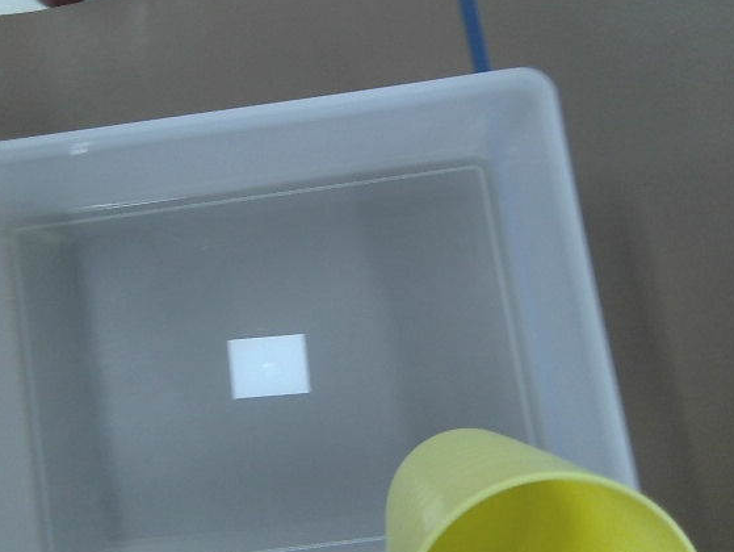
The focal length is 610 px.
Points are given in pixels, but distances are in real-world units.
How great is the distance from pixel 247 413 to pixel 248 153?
0.150 m

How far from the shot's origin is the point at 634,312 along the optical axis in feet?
1.197

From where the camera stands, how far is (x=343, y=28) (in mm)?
374

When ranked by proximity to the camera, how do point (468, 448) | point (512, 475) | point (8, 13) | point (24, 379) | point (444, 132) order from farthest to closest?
point (8, 13)
point (24, 379)
point (444, 132)
point (468, 448)
point (512, 475)

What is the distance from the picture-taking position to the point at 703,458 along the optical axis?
1.179 ft

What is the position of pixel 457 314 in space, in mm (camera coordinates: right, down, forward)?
(53, 23, 362)

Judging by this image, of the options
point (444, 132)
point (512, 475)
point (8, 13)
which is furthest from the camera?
point (8, 13)

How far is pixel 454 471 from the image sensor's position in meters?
0.194

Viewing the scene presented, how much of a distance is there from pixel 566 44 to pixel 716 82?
0.309 feet

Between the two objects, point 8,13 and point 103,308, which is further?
point 8,13

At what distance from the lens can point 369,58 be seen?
0.373 meters

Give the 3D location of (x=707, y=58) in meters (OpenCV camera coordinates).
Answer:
(0.208, -0.133, 0.378)

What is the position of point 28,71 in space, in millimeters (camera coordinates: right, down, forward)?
(-207, -125, 368)

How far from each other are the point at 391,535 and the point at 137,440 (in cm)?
21.5

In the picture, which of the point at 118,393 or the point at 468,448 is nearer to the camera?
the point at 468,448

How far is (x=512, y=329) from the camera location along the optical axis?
36.2cm

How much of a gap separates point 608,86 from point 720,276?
0.132 m

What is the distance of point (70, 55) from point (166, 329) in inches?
6.98

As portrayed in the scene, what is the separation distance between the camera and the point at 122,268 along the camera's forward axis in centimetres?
36.0

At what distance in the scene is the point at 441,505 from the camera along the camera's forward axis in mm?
173

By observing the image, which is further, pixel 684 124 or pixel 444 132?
pixel 684 124

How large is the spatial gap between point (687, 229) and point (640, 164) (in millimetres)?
48

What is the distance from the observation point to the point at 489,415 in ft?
1.174
